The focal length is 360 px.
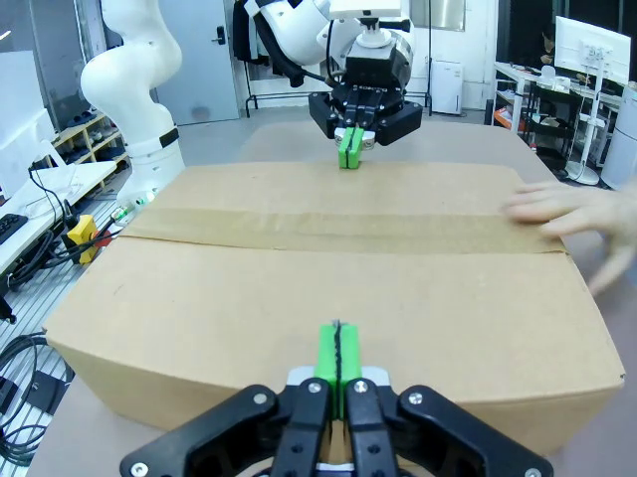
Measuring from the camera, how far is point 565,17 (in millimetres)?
2599

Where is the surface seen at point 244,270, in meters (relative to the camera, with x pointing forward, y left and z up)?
(0.211, 0.045, -0.014)

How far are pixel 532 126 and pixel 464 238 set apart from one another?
8.457ft

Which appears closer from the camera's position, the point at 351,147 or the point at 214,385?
the point at 214,385

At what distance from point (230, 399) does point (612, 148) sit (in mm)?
3104

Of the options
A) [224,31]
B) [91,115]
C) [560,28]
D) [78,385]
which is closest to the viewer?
[78,385]

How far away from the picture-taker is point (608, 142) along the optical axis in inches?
90.91

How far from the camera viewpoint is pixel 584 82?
212.9cm

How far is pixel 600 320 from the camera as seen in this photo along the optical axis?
153 mm

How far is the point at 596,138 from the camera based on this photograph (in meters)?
2.42

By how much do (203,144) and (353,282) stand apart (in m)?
3.29

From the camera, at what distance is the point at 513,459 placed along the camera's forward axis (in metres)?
0.07

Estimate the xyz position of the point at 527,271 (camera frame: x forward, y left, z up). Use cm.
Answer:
(20.0, -13.2, -1.6)

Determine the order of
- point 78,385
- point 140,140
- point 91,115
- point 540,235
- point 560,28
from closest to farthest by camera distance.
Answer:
1. point 540,235
2. point 78,385
3. point 140,140
4. point 560,28
5. point 91,115

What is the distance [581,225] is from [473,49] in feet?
13.02

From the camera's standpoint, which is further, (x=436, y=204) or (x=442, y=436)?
(x=436, y=204)

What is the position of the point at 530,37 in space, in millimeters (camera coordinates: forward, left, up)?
(2862, -2272, 2258)

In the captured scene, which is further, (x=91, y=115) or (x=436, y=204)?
(x=91, y=115)

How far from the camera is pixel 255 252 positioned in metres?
0.24

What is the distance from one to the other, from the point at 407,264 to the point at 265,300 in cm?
9.1

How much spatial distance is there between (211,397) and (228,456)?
7.8 centimetres

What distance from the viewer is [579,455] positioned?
18.3 cm

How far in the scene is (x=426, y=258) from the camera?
0.727 ft
